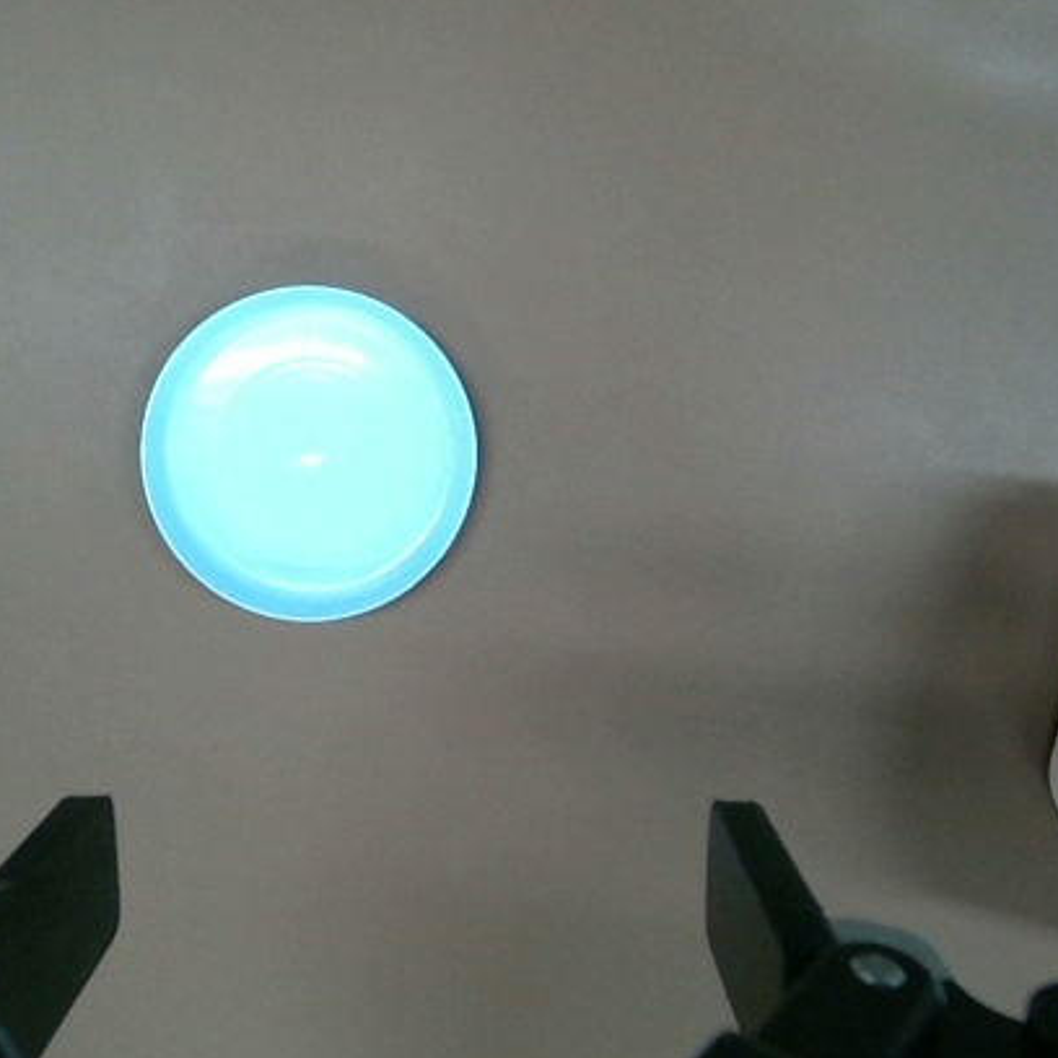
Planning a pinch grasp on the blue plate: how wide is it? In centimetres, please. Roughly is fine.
18
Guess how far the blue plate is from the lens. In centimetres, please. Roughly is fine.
57
